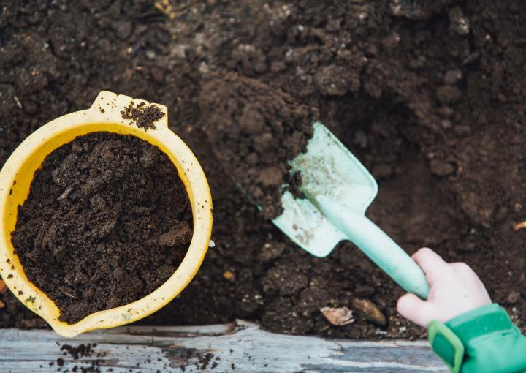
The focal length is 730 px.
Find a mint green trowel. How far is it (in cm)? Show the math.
Location: (342, 210)
Endpoints: (296, 156), (422, 298)
Apparent span = sqrt((422 - 296)^2 + (298 - 156)^2) = 190 px
Actual span: about 14.1 cm
Distance from the camera = focal length * actual span / apparent span = 730 * 14.1 / 190 = 54.2 cm
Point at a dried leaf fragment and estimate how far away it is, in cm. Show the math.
Location: (337, 315)
Endpoints: (320, 311), (353, 319)
Apparent span = sqrt((353 - 320)^2 + (319 - 311)^2) = 34 px
Actual span: about 2.5 cm
Distance from the camera = focal length * actual span / apparent span = 730 * 2.5 / 34 = 53.7 cm
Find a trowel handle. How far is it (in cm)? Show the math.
Location: (377, 246)
Endpoints: (318, 198), (428, 292)
Apparent span = sqrt((428 - 318)^2 + (292 - 198)^2) = 145 px
Actual span: about 9.9 cm
Distance from the camera = focal length * actual span / apparent span = 730 * 9.9 / 145 = 49.8 cm
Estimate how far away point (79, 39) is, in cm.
55.9
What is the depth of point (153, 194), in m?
0.483
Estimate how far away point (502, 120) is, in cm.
56.2
